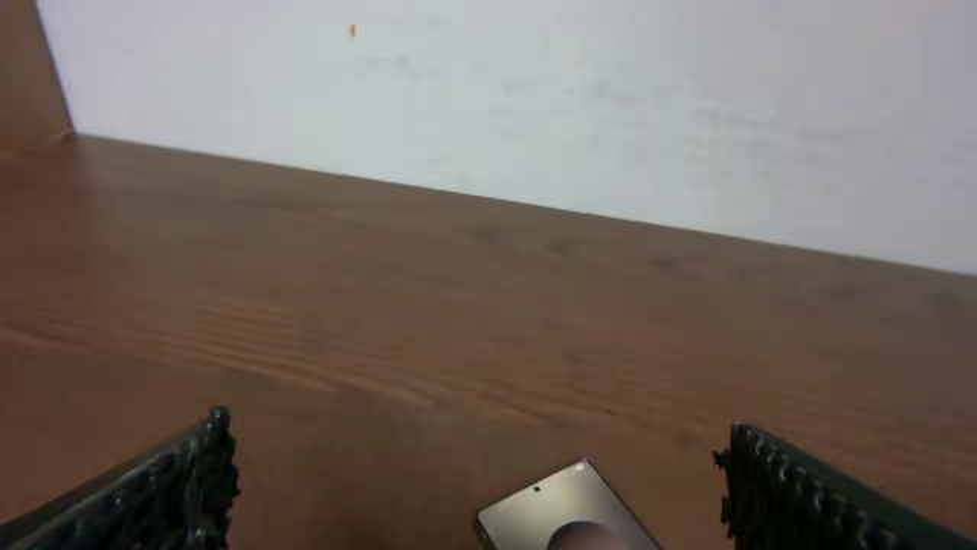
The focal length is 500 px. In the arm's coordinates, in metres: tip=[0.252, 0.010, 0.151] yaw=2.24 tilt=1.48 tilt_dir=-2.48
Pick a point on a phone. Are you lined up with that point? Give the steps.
Phone: at (568, 514)
Spot straight below the gripper: below the picture
Gap right in the picture: about 0.062 m
Gap up in the picture: about 0.091 m
Picture right, in the arm's axes = (cos(yaw), sin(yaw)) = (cos(2.24), sin(2.24)) = (-0.620, 0.784)
Picture up, in the arm's axes = (-sin(yaw), cos(yaw)) = (-0.784, -0.620)
Move = gap right * picture right + gap up * picture up = 0.062 * (-0.620, 0.784) + 0.091 * (-0.784, -0.620) = (-0.110, -0.008) m
New position = tip + move = (0.252, 0.010) + (-0.110, -0.008) = (0.142, 0.002) m
Length of the move = sqrt((-0.110)^2 + (-0.008)^2) = 0.110 m
Lined up (within 0.02 m)? 0.110 >= 0.02, so no
